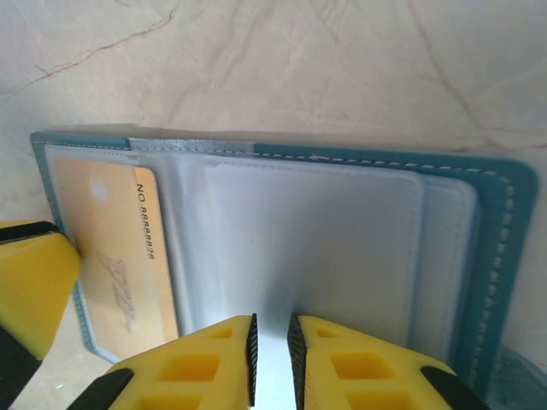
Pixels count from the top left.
direct distance the tan card near [111, 256]–the spot at [461, 360] (inches): 4.6
direct distance the pale sleeve near [316, 239]–the wallet near [504, 256] (inches): 1.6
direct distance the spot at [343, 299]–the spot at [373, 184] (inches): 1.3
